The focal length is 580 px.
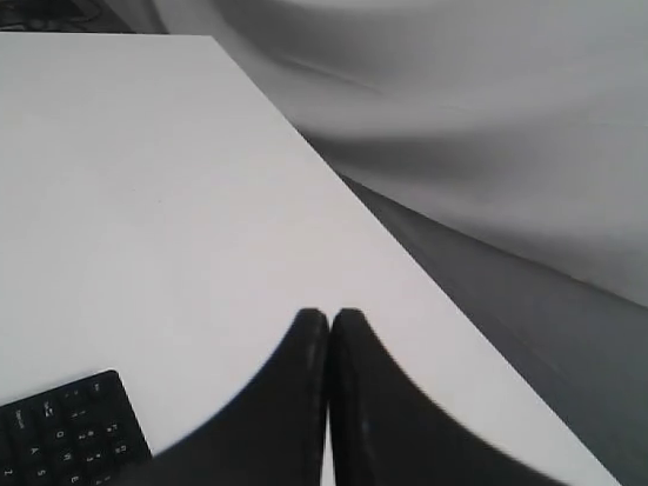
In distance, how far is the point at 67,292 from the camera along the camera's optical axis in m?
0.567

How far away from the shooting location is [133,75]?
89.2 cm

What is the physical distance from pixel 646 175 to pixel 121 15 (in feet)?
5.051

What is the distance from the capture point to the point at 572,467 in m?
0.623

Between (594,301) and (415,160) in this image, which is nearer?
(594,301)

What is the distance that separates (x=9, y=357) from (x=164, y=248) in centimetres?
19.4

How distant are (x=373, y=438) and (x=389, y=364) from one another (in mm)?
24

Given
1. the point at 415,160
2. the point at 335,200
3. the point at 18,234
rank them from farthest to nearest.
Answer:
the point at 415,160 → the point at 335,200 → the point at 18,234

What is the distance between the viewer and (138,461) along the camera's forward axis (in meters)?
0.453

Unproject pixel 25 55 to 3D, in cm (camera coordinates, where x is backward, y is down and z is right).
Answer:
(-83.6, -27.1, -43.2)

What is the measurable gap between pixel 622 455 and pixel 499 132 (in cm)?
52.2

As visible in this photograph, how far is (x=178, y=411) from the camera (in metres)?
0.516

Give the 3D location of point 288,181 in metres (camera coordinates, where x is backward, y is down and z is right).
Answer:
(-0.817, -0.087, -0.050)

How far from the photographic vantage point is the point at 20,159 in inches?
26.72

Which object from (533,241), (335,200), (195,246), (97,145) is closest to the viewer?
(195,246)

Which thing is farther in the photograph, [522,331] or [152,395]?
[522,331]

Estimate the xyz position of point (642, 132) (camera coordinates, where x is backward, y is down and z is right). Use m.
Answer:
(-0.751, -0.143, 0.411)

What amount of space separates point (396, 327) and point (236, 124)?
1.350 feet

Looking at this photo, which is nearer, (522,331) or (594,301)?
(594,301)

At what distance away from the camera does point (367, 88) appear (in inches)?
42.73

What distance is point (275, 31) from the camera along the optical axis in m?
1.222

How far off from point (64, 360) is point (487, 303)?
2.358 feet

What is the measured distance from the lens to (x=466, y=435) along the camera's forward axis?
71 millimetres
